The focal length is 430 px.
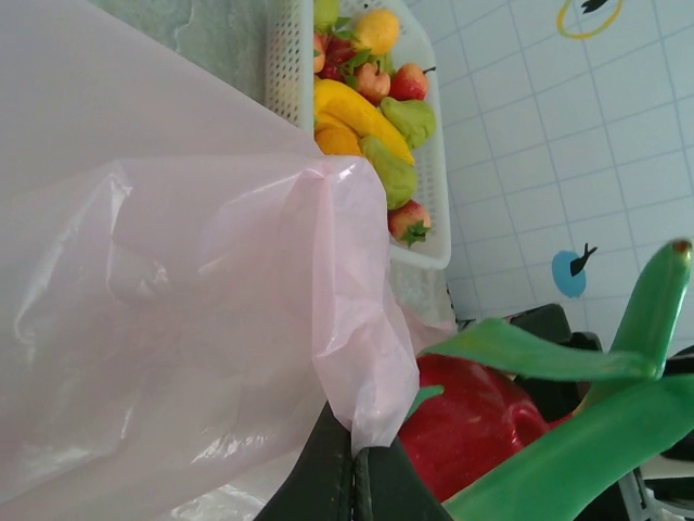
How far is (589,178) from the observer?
25.79 inches

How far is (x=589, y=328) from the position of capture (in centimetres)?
72.0

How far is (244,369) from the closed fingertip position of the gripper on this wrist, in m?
0.207

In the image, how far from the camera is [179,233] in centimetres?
28.7

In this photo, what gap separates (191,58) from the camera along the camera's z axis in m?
0.406

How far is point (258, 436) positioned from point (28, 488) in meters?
0.131

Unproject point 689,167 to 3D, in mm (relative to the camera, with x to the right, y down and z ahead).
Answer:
(478, -132, 585)

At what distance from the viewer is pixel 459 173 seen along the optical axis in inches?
30.04

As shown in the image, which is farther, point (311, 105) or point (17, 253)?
point (311, 105)

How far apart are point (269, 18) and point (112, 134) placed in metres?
0.277

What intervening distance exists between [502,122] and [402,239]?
0.327m

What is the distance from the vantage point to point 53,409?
0.259 metres

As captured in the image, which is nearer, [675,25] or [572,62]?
[675,25]

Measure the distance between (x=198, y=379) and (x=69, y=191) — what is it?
0.491 feet

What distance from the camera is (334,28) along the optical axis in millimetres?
493

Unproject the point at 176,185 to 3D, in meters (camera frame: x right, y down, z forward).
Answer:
(-0.114, -0.052, 0.285)

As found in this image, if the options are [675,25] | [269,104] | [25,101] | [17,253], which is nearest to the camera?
[17,253]

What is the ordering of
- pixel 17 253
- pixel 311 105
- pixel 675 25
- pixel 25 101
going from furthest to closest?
pixel 675 25, pixel 311 105, pixel 25 101, pixel 17 253

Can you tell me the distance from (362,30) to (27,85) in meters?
0.366

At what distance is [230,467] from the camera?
27.2 centimetres

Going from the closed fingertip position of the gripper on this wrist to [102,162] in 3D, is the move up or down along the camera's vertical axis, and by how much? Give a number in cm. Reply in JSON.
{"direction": "up", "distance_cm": 10.1}

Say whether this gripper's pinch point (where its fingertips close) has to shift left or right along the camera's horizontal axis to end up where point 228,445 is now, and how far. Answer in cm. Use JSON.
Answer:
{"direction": "left", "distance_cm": 7.8}

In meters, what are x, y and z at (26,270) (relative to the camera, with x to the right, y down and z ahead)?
(-0.194, 0.005, 0.255)

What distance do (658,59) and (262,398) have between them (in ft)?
2.191

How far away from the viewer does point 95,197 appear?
28.0 cm

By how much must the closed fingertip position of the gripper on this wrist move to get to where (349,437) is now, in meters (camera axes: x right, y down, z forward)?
(-0.001, -0.002, -0.021)
